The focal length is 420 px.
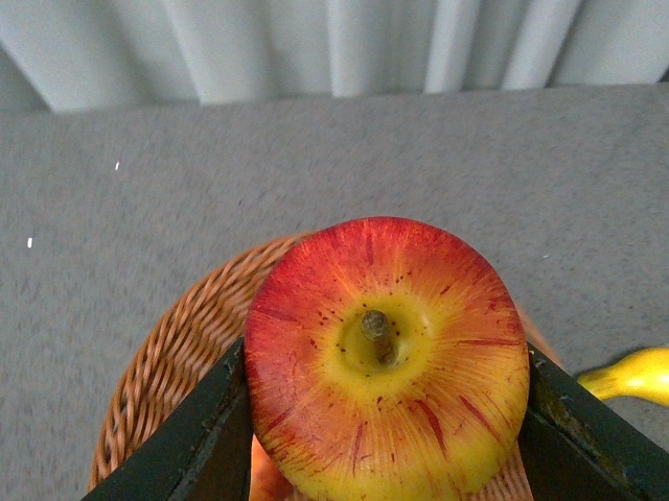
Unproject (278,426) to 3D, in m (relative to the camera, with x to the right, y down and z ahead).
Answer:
(-0.011, 0.033, 0.082)

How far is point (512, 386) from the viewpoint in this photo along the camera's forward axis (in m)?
0.079

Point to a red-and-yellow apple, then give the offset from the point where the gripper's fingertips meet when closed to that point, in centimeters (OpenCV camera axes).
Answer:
(387, 360), offset (0.2, 0.0, -1.6)

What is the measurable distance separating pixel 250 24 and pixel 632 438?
1.390ft

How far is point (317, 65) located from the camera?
0.429 meters

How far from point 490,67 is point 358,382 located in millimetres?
447

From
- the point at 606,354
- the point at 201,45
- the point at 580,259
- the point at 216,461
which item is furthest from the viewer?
the point at 201,45

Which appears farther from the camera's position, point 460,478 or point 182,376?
point 182,376

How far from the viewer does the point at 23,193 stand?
1.215 feet

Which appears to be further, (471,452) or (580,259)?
(580,259)

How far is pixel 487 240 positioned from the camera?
32.8 centimetres

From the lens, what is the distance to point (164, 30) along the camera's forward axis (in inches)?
15.68

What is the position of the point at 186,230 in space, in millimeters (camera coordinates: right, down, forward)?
(-121, -22, 341)

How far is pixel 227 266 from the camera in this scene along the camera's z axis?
0.811ft

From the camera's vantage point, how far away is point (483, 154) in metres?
0.378

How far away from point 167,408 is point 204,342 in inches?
1.56

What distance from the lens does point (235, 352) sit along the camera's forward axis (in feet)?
0.269

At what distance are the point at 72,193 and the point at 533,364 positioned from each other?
0.402 meters
